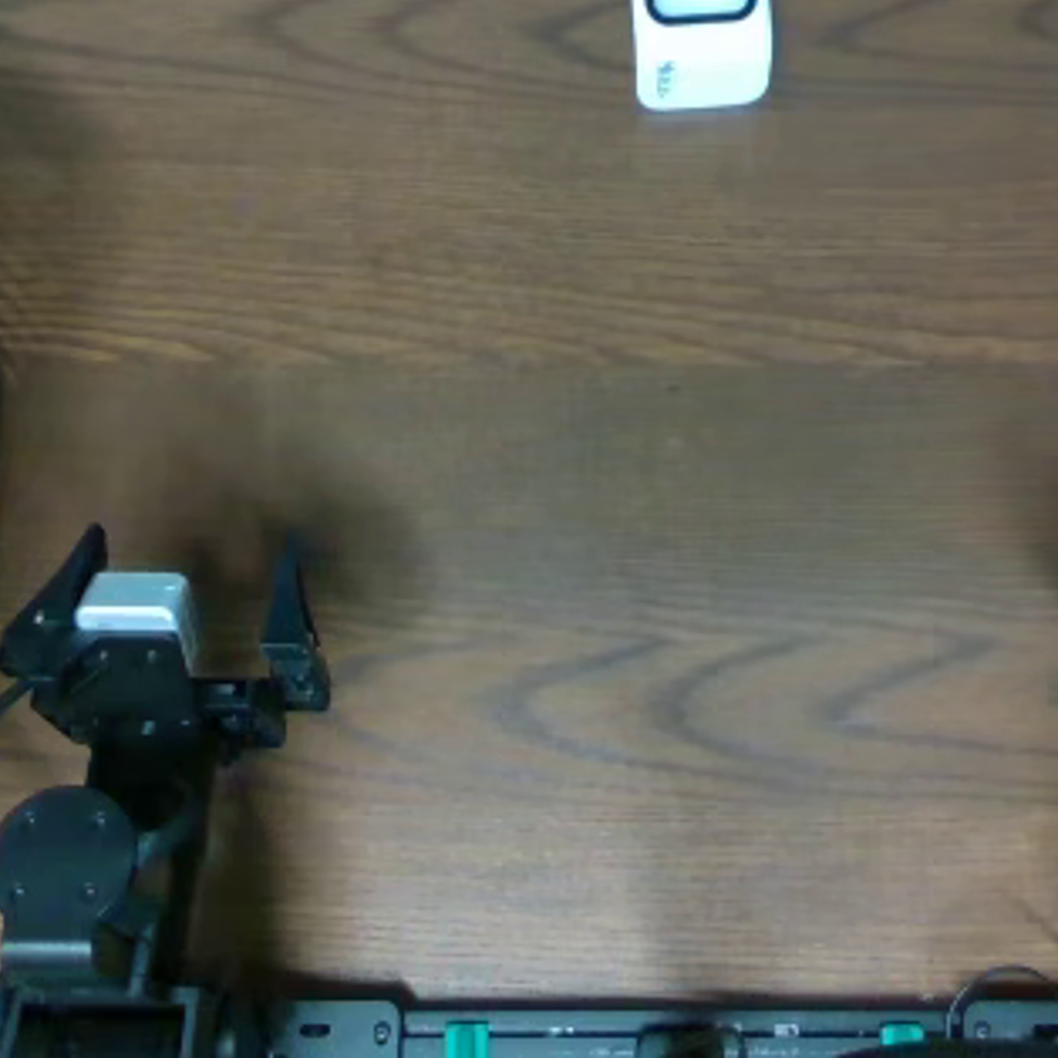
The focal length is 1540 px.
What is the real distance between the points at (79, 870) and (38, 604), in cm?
16.1
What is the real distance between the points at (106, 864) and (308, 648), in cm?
14.1
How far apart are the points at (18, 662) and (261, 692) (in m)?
0.115
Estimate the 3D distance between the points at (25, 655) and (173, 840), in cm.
10.9
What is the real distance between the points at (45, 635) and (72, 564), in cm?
4.2
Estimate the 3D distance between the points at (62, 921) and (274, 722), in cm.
16.4
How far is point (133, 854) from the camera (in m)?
0.586
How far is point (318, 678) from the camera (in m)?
0.717
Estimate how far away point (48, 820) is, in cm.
59.1
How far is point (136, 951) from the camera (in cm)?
62.6
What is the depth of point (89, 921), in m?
0.575
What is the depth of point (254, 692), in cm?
68.4
